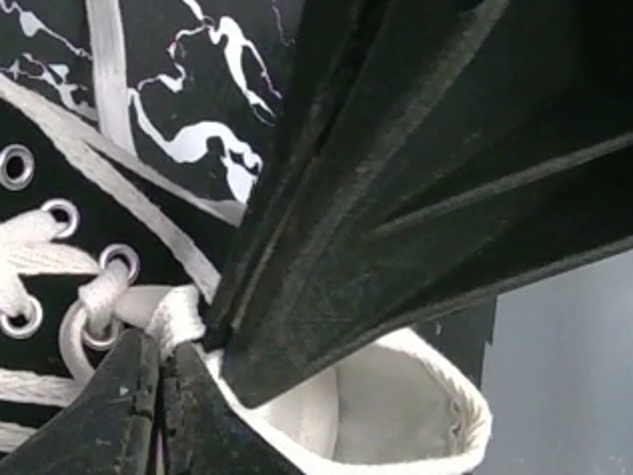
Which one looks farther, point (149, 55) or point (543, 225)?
point (149, 55)

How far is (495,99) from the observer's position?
0.444 feet

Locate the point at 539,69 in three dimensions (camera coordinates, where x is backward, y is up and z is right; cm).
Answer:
(-13.6, 2.5, 3.3)

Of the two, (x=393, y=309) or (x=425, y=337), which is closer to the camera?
(x=393, y=309)

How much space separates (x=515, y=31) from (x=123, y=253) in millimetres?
84

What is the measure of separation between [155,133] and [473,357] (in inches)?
9.18

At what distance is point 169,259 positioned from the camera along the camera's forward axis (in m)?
0.18

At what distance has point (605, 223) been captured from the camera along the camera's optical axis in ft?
0.50

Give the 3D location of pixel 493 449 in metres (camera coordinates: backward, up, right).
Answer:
(-0.453, -0.107, 0.087)

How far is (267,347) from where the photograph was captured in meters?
0.14

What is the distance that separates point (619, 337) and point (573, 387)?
0.359ft

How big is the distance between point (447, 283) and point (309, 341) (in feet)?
0.09

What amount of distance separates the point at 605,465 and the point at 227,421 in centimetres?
55.2

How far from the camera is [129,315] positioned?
16.4 centimetres

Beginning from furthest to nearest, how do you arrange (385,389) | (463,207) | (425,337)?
(425,337) → (385,389) → (463,207)

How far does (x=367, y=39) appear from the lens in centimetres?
12.9

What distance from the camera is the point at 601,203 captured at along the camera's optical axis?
154 millimetres

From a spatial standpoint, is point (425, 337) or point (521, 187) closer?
point (521, 187)

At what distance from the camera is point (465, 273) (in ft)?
0.51

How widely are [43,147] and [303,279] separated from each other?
63 millimetres

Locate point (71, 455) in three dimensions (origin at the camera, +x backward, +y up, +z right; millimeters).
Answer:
(-87, -23, -25)

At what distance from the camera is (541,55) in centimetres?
13.5

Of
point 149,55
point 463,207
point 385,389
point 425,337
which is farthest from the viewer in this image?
point 425,337
